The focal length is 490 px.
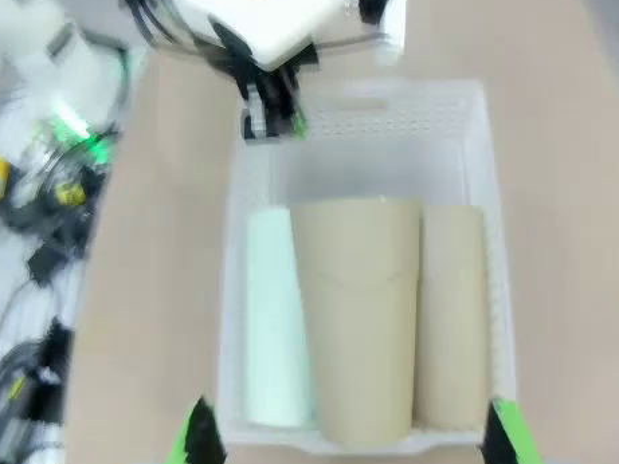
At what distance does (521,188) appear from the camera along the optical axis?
43.5cm

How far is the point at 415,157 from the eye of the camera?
47.0cm

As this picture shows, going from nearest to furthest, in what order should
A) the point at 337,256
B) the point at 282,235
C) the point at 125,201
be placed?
the point at 337,256 → the point at 282,235 → the point at 125,201

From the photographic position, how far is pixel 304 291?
301 mm

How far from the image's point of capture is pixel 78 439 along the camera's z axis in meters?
0.419

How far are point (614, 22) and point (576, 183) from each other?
170.9 centimetres

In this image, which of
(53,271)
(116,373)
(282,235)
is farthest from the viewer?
(53,271)

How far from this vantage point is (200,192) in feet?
1.655

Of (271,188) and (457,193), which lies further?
(271,188)

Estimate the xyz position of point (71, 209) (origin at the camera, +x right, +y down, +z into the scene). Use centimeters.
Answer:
(-36.9, -3.9, 69.9)

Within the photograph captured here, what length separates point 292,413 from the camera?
0.326 metres

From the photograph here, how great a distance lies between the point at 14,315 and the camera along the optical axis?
0.667 metres

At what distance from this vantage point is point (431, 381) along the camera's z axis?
12.40 inches

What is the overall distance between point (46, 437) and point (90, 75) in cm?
54.8

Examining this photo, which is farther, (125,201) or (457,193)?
(125,201)

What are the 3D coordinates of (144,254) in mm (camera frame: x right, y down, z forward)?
(-172, 21, 489)

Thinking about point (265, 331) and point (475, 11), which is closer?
point (265, 331)

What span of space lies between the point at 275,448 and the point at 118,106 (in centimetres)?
61.7

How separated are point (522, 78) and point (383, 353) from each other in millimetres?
369

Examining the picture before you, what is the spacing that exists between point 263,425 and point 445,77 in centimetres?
40.0

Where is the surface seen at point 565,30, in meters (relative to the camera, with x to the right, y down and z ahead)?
(0.306, -0.253, 0.504)

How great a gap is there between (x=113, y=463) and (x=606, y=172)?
559 millimetres

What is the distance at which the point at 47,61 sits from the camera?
61.9 cm
